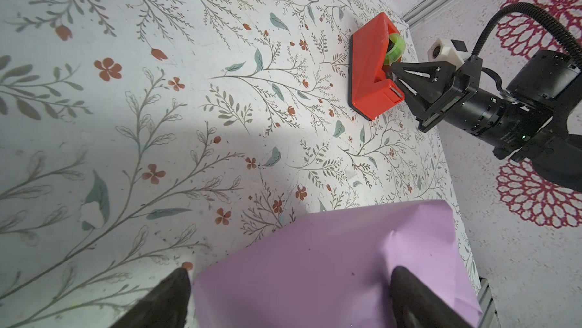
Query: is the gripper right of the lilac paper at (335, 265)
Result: No.
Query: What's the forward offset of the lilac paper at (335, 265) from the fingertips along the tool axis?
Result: 0.6 centimeters.
